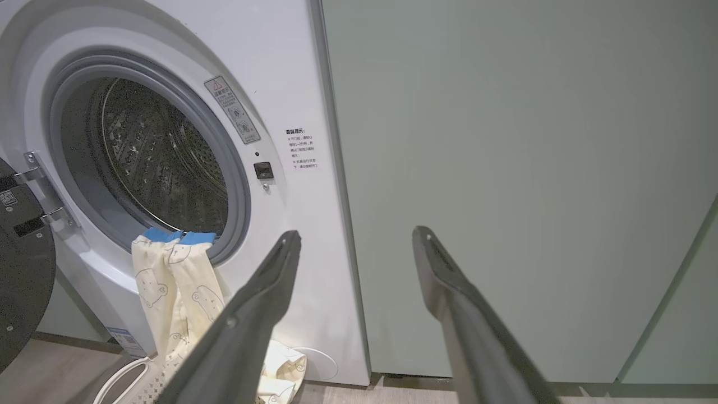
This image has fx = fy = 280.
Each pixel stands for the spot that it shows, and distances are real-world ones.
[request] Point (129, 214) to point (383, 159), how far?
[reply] 49.1 cm.
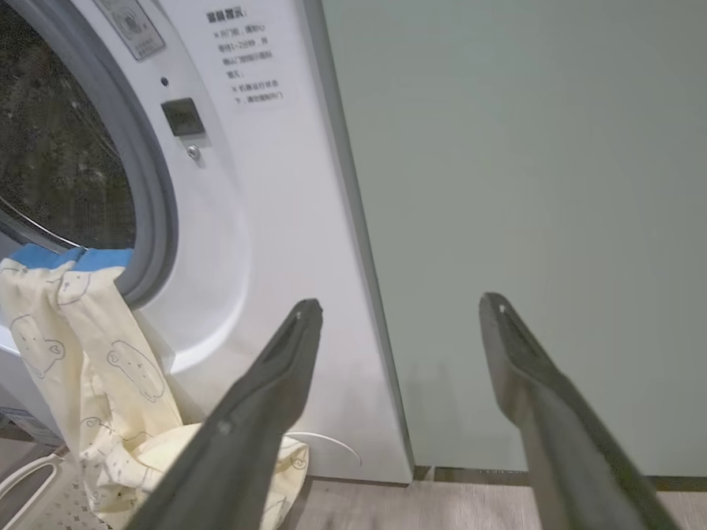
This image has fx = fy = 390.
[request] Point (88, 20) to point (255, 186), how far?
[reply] 13.2 cm.
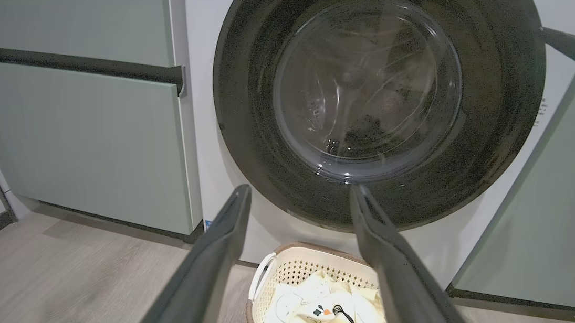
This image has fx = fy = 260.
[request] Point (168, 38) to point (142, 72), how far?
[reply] 9.4 cm.
